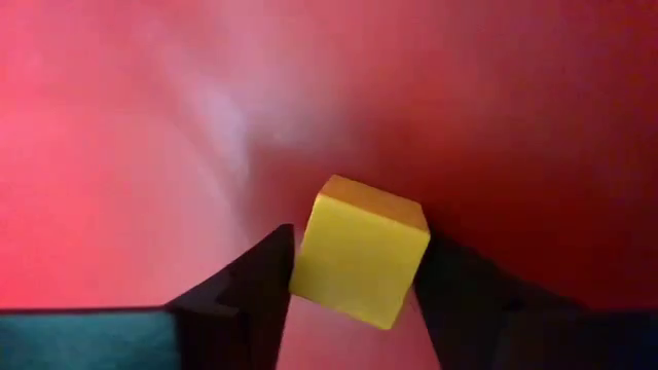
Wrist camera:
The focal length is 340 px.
What's the z-distance of the small yellow block at [366, 236] from the camera? Measure in cm. Number only. Answer: 8.7
